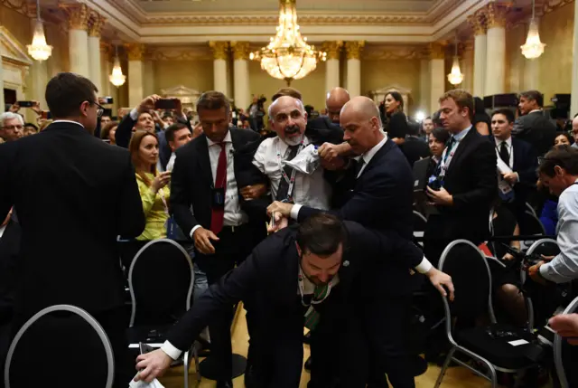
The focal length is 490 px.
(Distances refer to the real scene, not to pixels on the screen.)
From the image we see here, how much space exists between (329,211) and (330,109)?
1860mm

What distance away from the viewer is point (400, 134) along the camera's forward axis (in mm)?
4754

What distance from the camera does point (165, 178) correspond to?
3.54 metres

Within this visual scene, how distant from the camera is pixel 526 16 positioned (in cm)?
1480

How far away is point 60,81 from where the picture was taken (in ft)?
7.11

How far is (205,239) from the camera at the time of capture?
2826mm

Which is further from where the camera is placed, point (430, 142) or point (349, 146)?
point (430, 142)

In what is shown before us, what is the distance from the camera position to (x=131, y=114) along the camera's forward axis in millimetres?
3996

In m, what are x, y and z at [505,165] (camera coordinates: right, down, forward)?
(1.98, -0.26, 4.50)

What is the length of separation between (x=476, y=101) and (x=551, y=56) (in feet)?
36.2

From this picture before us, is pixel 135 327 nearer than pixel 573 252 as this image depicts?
No

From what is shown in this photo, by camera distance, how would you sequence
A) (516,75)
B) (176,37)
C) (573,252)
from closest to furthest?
(573,252), (516,75), (176,37)

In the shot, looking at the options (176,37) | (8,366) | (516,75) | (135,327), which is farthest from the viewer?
(176,37)

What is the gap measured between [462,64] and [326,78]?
5392 mm

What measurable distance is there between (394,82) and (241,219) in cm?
1903

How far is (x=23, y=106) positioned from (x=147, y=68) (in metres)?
13.2

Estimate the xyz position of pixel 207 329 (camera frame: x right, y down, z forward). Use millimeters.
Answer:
(-569, 943, 3430)

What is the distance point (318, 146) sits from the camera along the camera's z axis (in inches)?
115

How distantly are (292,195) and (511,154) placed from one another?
9.62 ft

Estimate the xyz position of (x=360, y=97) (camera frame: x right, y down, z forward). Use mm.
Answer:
(380, -512, 2609)

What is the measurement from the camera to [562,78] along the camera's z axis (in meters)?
13.2

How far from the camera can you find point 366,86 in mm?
21047

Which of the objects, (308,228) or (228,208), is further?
(228,208)
